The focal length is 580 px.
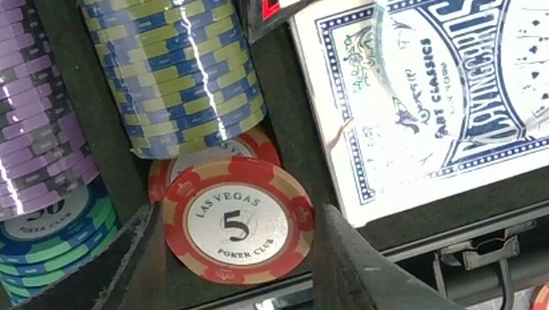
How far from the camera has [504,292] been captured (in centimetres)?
22.5

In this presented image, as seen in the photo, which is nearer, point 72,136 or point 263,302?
point 72,136

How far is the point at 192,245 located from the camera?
15.2 centimetres

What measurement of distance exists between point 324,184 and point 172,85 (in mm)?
57

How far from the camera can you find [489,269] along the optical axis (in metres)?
0.225

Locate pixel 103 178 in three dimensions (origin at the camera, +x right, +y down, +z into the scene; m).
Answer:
(-0.050, 0.007, 0.166)

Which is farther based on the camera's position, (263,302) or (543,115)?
(263,302)

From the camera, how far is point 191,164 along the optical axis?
0.518 ft

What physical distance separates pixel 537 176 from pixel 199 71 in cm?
10.9

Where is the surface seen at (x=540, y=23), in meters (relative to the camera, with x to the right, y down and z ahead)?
(0.070, -0.035, 0.155)

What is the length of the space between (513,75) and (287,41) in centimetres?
6.2

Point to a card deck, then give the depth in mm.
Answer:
(475,65), 157 mm

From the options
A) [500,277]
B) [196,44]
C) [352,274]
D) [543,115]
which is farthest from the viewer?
[500,277]

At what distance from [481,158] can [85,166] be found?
0.113m

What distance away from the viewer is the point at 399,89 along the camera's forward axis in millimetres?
157

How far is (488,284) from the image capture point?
22.6 centimetres

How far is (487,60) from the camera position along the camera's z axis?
0.515 feet

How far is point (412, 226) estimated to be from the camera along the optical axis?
0.180 m
